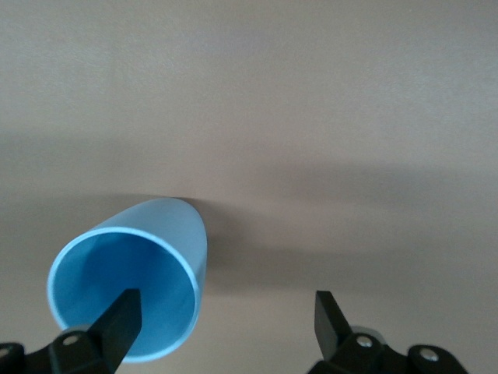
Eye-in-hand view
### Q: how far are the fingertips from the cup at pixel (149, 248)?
12 cm

